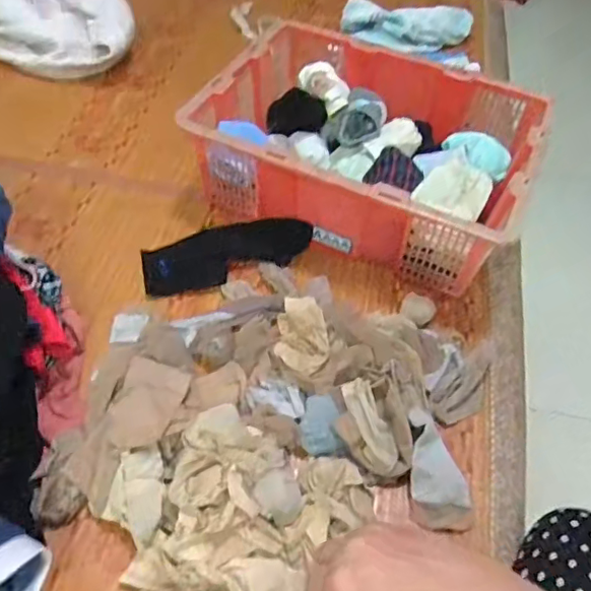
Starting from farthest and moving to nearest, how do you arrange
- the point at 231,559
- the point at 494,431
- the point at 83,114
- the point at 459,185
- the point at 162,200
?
1. the point at 83,114
2. the point at 162,200
3. the point at 459,185
4. the point at 494,431
5. the point at 231,559

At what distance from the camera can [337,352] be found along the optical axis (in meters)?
0.704

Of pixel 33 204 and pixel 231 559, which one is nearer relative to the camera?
pixel 231 559

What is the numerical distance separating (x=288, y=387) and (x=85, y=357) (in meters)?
0.259

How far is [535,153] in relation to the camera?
763mm

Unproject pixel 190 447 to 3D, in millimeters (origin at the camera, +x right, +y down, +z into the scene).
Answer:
(-111, 161, 609)

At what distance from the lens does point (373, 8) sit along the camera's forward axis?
1.138m

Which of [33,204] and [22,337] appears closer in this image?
[22,337]

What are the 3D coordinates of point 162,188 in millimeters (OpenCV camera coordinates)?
(-204, -165, 887)

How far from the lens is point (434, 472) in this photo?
63.9cm

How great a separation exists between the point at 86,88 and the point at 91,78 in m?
0.035

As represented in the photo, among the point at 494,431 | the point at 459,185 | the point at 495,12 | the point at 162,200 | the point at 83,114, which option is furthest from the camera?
the point at 495,12

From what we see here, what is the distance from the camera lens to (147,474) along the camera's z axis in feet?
1.919

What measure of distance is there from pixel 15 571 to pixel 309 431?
311 millimetres

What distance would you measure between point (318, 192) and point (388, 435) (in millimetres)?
324

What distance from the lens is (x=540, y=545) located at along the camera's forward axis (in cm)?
58.8

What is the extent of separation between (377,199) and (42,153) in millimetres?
581

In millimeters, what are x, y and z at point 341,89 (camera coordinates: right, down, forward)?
(73, -326, 912)

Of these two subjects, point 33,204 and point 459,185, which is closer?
point 459,185

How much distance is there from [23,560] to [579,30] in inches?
64.28

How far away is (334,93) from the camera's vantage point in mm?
909

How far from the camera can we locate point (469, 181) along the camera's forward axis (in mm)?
784

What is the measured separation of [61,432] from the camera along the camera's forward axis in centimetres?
63.1
